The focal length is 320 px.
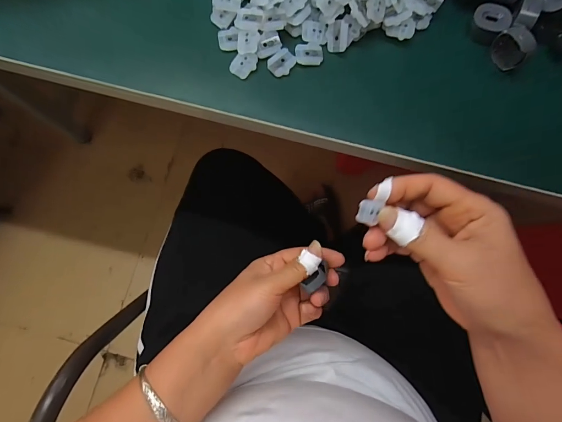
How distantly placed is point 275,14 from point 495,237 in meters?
0.22

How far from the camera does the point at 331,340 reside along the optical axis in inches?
14.97

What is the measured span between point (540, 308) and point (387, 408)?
19.3cm

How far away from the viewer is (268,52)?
254mm

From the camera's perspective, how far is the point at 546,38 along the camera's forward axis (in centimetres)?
25.6

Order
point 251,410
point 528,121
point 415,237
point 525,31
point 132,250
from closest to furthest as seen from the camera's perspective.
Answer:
point 415,237, point 525,31, point 251,410, point 528,121, point 132,250

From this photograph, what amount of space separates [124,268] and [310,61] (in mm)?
895

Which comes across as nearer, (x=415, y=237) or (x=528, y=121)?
(x=415, y=237)

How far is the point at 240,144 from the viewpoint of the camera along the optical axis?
103.8 centimetres

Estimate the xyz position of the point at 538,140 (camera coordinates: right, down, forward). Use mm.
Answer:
(279, -76, 350)

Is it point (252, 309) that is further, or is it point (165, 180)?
point (165, 180)

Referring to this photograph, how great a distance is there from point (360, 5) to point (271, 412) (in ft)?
1.14

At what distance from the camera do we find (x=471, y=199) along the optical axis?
213 millimetres

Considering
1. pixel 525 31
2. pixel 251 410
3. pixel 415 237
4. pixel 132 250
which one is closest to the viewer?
pixel 415 237

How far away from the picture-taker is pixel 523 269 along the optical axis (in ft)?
0.68

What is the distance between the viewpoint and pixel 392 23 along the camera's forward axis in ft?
0.83

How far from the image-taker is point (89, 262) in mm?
953

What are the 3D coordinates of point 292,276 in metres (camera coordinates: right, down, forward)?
(0.009, 0.056, 0.278)

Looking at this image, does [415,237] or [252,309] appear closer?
[415,237]

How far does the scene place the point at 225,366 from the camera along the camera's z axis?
0.27m

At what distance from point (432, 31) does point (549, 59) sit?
101 mm

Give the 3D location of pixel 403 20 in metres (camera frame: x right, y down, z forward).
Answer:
(0.096, -0.149, 0.251)

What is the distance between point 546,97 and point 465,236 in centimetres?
19.8
